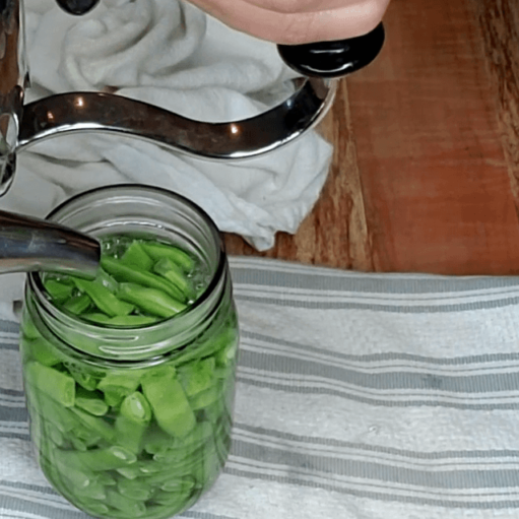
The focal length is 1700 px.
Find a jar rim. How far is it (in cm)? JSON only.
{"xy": [163, 325], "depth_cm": 64.0}
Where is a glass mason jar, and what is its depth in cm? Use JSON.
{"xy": [132, 375], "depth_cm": 65.9}
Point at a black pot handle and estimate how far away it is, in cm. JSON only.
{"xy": [332, 54], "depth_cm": 53.0}
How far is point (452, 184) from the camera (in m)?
0.82
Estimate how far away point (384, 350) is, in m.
0.77
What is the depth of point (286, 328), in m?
0.78
